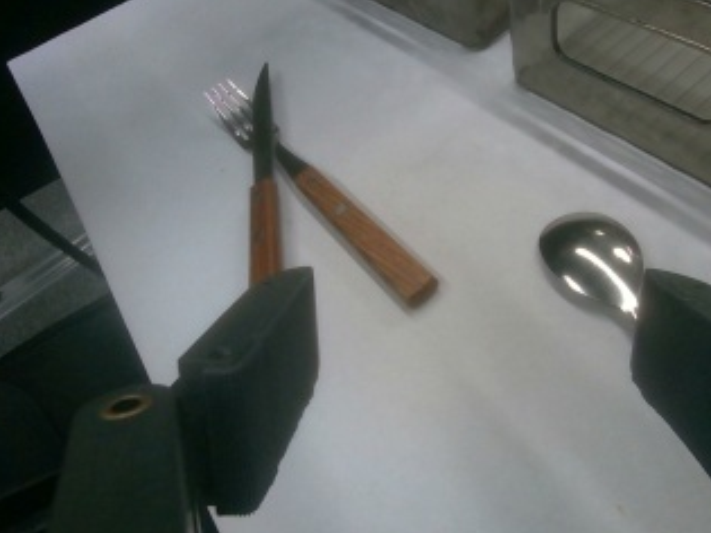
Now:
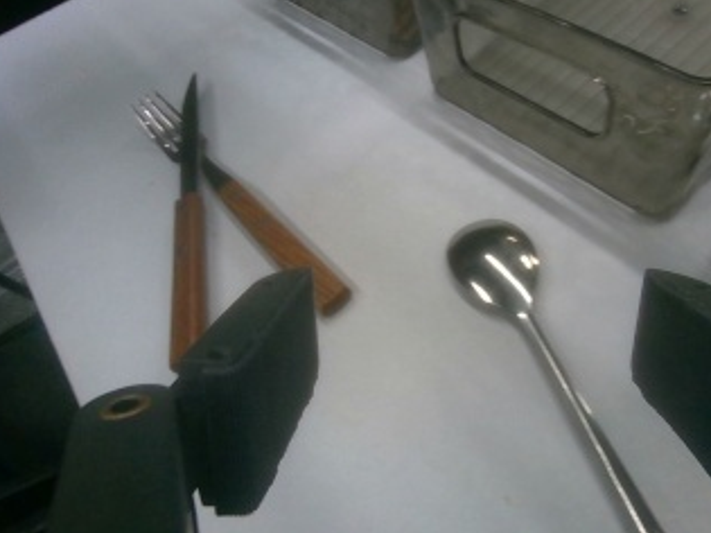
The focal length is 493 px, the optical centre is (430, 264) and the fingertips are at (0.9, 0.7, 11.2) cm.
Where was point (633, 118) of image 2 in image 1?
out of view
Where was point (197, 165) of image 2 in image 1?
[271, 153]
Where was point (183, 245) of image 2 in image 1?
[260, 231]
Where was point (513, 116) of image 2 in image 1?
[607, 104]
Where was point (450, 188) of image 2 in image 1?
[538, 179]
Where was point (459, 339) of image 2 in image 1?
[554, 334]
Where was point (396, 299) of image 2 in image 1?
[485, 291]
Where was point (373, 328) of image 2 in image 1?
[461, 321]
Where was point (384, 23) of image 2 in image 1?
[464, 14]
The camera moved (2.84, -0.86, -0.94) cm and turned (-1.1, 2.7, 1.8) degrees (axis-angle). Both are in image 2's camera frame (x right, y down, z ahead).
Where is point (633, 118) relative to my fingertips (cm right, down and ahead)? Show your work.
In image 1: out of view, so can't triangulate
Depth by eye: about 17.7 cm
Right of the camera = (x - centre x) * depth / focal length = (633 - 430) * 17.7 / 493 = 7.3 cm
Down from the camera = (y - centre y) * depth / focal length = (118 - 264) * 17.7 / 493 = -5.2 cm
Offset = (right, down, depth) - fingertips = (7.3, -5.2, 17.7) - (0.9, 0.7, 11.2) = (6.4, -5.9, 6.5) cm
Would the fingertips close on that exact spot? no
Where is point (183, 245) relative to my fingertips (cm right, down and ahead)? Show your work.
In image 1: (260, 231)
Lens distortion: small
With the camera's turn undone = (260, 231) rotated by (1.1, -2.7, -1.8) degrees = (232, 227)
Parallax in x = 232 - 183 = 49 px
Pixels from centre = 232 - 430 = -198 px
Depth = (focal length * move right - pixels from centre * move ahead) / parallax = (493 * 2.84 - (-198) * (-0.94)) / 49 = (1400.12 - 186.12) / 49 = 1214 / 49 = 24.8 cm
Right of the camera = (x - centre x) * depth / focal length = (183 - 430) * 24.8 / 493 = -12.4 cm
Down from the camera = (y - centre y) * depth / focal length = (245 - 264) * 24.8 / 493 = -1.0 cm
Offset = (right, down, depth) - fingertips = (-12.4, -1.0, 24.8) - (0.9, 0.7, 11.2) = (-13.3, -1.7, 13.6) cm
Would the fingertips close on that exact spot? no
